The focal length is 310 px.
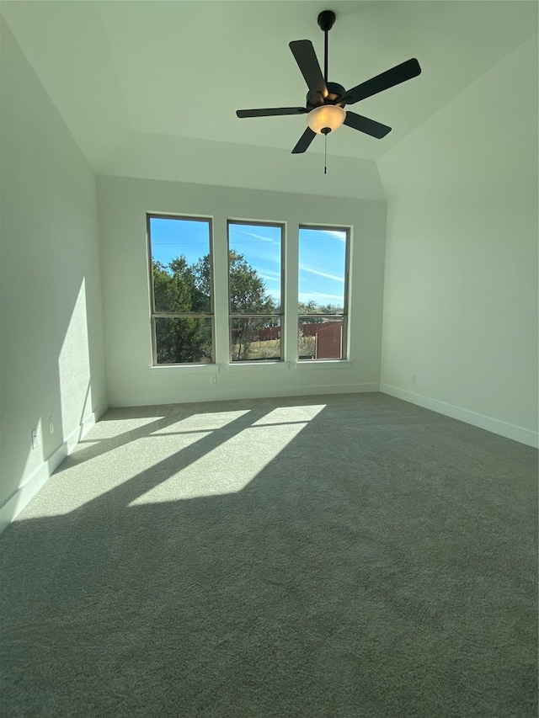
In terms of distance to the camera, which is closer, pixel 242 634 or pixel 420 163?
pixel 242 634

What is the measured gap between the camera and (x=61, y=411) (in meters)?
2.68

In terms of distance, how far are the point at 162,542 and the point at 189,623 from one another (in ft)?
1.70

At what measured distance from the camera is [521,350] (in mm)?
2977

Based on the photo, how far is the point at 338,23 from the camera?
7.45 ft

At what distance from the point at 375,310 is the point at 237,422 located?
2.91 m

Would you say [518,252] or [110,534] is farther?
[518,252]

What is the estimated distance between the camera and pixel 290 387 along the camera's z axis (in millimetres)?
4797

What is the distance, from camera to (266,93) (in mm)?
2961

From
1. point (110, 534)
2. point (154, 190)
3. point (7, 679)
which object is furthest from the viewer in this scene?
point (154, 190)

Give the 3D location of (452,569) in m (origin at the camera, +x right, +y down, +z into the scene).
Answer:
(0.88, 1.01, 1.49)

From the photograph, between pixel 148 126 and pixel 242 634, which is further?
pixel 148 126

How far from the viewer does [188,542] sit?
1669 millimetres

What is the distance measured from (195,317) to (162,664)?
385 cm

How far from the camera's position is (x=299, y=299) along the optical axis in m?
4.77

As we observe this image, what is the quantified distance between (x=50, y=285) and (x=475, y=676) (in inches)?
130

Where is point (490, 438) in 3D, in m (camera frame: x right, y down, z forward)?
(2.20, 0.80, 3.09)

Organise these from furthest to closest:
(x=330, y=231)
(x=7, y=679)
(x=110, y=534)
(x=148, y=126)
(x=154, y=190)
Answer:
1. (x=330, y=231)
2. (x=154, y=190)
3. (x=148, y=126)
4. (x=110, y=534)
5. (x=7, y=679)

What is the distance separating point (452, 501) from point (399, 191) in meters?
4.14

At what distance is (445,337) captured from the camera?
3824 mm

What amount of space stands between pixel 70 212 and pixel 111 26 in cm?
147

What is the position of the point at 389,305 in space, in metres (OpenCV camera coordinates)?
(1.87, -0.84, 4.84)

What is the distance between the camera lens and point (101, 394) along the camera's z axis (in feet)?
12.8
